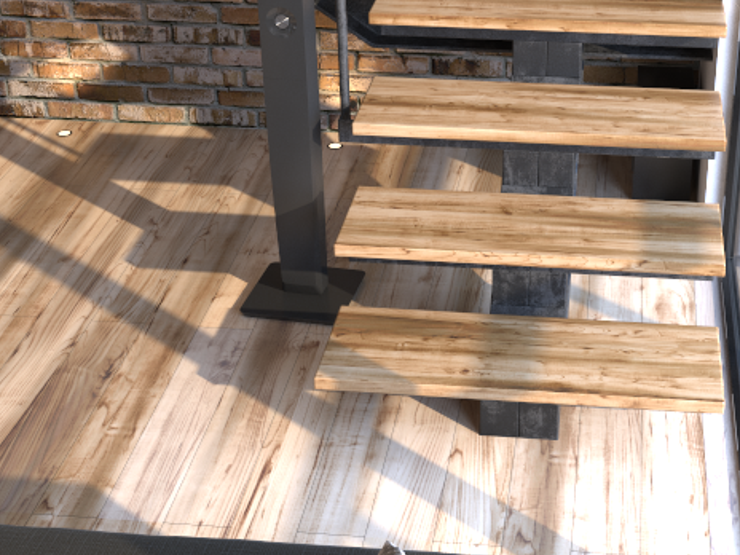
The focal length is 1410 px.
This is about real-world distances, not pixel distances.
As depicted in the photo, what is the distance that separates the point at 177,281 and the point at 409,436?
950 mm

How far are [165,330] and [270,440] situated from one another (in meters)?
0.57

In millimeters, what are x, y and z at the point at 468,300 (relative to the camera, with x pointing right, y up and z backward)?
(258, -60, -3714)

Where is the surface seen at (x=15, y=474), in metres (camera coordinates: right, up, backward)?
(-0.76, -0.42, -3.15)

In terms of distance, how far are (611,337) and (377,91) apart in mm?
870

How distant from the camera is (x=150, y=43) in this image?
4631 millimetres

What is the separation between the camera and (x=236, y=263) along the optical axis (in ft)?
12.9

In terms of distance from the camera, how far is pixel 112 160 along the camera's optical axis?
4538mm

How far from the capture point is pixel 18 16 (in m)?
4.66

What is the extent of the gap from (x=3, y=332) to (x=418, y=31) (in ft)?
4.24

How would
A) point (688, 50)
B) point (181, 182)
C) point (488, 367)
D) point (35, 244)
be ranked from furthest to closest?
1. point (181, 182)
2. point (35, 244)
3. point (688, 50)
4. point (488, 367)

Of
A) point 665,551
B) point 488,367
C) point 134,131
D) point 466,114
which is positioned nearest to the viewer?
point 665,551

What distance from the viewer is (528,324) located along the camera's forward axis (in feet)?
10.7

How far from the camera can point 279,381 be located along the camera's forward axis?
3420 millimetres

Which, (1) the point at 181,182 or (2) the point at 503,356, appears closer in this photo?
(2) the point at 503,356

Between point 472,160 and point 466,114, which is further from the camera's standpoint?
point 472,160

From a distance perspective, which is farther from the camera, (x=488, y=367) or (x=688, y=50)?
(x=688, y=50)

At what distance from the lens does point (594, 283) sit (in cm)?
377

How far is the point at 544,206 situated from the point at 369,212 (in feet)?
1.37

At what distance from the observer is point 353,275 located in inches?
150

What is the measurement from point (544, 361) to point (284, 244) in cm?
85

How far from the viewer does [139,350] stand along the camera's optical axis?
3.57 m

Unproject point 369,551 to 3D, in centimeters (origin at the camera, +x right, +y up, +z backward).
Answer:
(0, -38, -201)
